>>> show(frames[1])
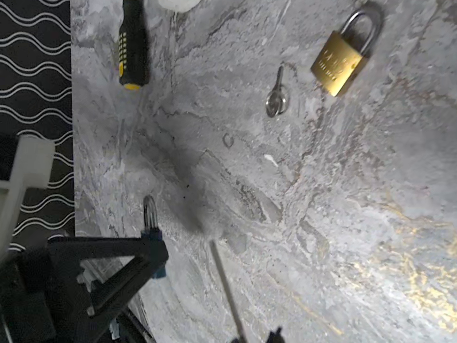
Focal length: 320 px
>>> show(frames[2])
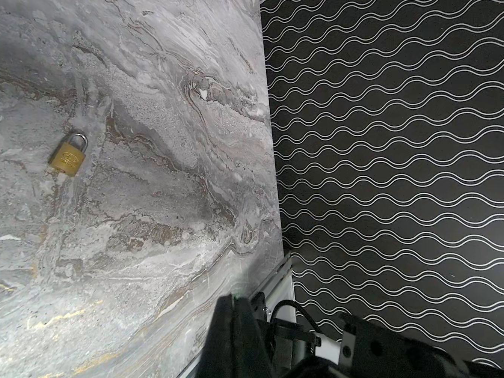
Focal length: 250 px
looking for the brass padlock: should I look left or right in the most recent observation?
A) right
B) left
B
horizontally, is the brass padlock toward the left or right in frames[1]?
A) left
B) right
B
